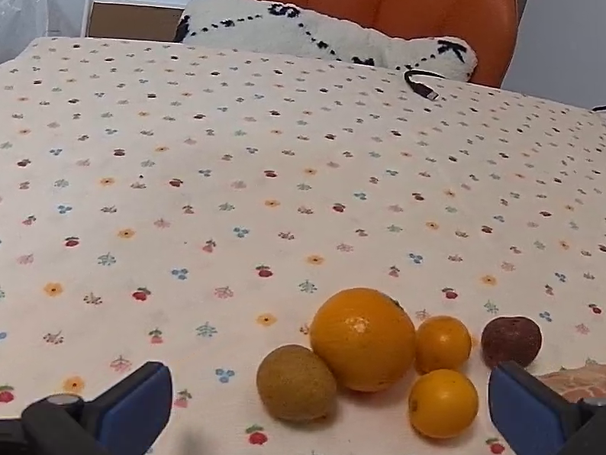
quick one: does the flowered cloth at (116, 205) move right or left to get to the small orange at (443, 340)? Answer: right
With the yellowish fruit at (362, 333) as the goal, is the required motion of the flowered cloth at (116, 205) to the left or to the right in the image? Answer: right
To reach the small orange at (443, 340) in this image, which way should the flowered cloth at (116, 205) go vertically? Answer: down
In this gripper camera view, is the yellowish fruit at (362, 333) too wide to fit between fingers that open to 1.5 cm? (yes/no) Answer: yes
